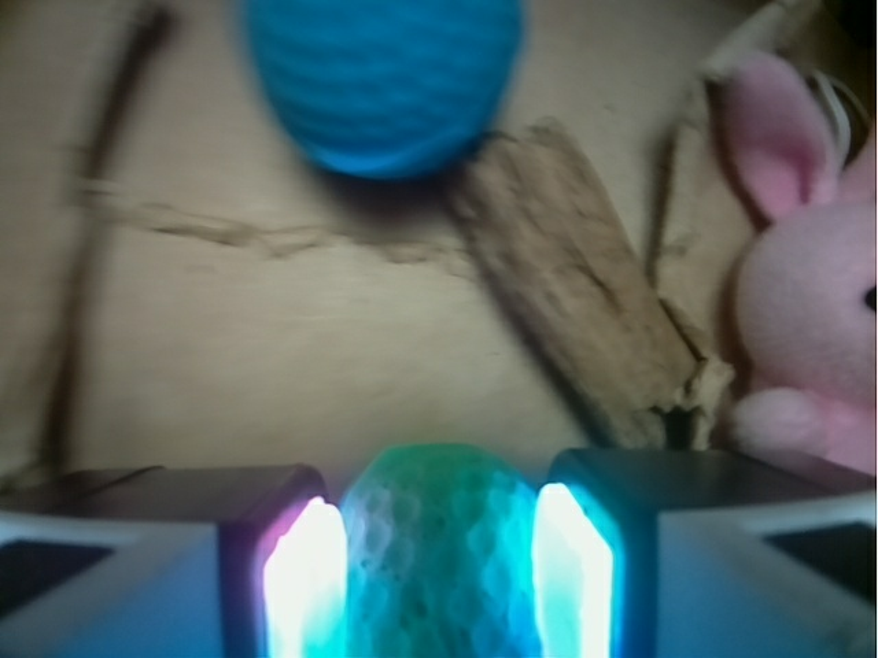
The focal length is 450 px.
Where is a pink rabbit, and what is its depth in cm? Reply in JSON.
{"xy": [805, 284], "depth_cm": 6.4}
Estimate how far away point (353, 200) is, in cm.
8.1
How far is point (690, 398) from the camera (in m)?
0.07
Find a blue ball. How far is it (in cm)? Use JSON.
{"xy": [386, 88], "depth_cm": 5.1}
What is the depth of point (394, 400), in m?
0.08
